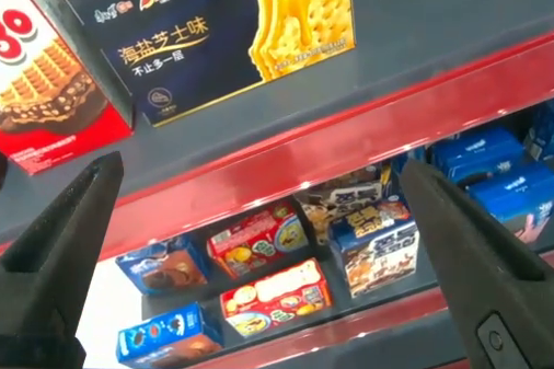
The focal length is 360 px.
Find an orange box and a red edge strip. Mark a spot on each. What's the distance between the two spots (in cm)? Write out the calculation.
Orange box: pixel (288, 295), depth ~ 49.2 cm
Red edge strip: pixel (531, 72), depth ~ 21.1 cm
Offset across the image ~ 23.9 cm
Depth offset = 49.2 - 21.1 = 28.1 cm
Distance = sqrt(offset across the image**2 + depth offset**2) = sqrt(23.9**2 + 28.1**2) = 36.9 cm
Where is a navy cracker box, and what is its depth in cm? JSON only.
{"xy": [197, 43], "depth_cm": 22.8}
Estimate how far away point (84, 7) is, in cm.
21.0
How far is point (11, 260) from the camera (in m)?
0.08
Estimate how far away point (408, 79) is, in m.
0.22
